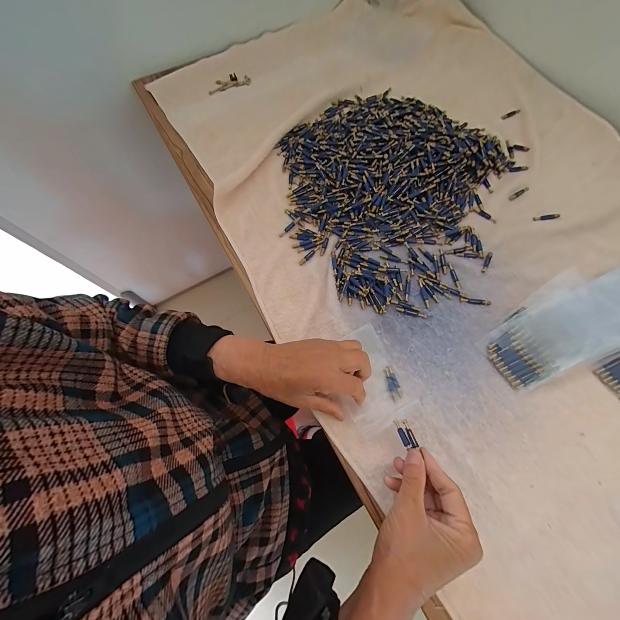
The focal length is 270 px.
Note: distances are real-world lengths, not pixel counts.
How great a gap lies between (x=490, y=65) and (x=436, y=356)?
631mm

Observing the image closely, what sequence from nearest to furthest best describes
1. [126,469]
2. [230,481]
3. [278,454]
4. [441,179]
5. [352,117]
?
[126,469], [230,481], [278,454], [441,179], [352,117]

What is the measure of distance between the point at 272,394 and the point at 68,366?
17.3 cm

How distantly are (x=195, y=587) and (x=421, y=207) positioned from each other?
0.491 meters

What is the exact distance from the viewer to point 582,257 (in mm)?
389

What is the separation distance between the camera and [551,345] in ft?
1.081

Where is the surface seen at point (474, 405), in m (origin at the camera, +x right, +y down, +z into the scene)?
(0.196, 0.113, 0.323)

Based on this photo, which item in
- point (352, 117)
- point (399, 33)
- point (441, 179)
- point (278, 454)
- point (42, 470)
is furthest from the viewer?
point (399, 33)

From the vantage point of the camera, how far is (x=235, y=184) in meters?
0.426

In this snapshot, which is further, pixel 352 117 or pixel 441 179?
pixel 352 117

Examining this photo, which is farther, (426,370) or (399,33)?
(399,33)

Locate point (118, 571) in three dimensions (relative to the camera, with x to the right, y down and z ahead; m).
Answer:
(-0.103, 0.140, 0.146)

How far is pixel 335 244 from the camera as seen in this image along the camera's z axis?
394mm

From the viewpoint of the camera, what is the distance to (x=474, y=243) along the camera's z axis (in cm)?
39.5

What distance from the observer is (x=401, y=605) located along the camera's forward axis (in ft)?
0.670

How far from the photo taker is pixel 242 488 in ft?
1.087

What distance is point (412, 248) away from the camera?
39.0 centimetres

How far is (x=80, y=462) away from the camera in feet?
0.528

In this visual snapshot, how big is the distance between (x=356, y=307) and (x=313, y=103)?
387mm

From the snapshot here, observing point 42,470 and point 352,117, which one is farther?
point 352,117

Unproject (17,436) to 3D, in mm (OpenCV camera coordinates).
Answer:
(-160, 69, 149)

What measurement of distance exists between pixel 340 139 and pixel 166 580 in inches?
21.80

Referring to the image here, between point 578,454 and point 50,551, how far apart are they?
0.457 m
